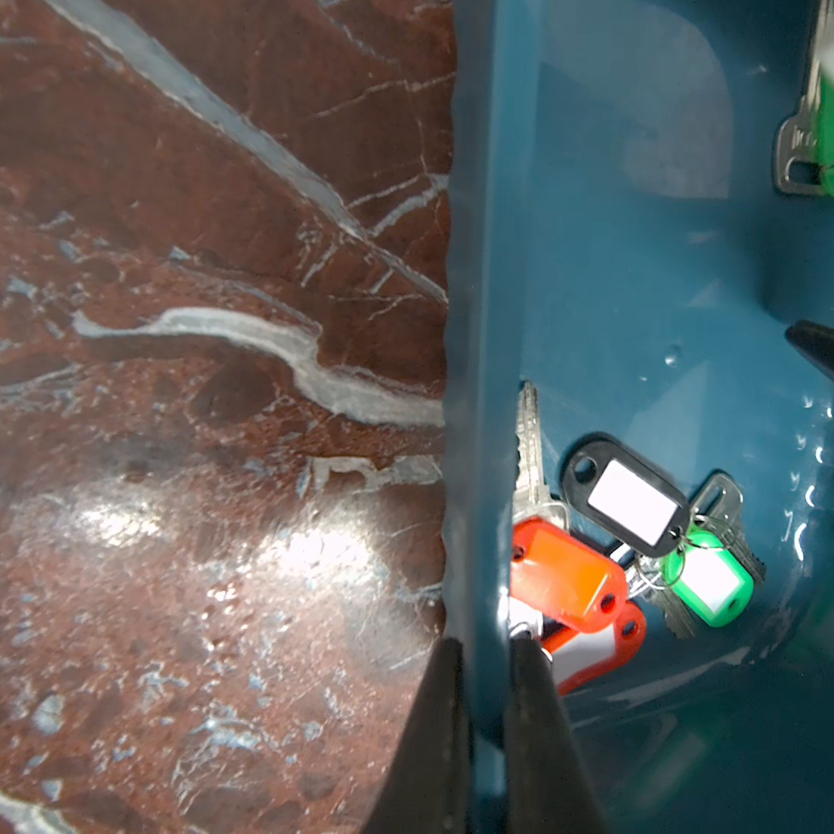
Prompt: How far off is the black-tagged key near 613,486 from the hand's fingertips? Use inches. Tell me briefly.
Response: Roughly 2.7 inches.

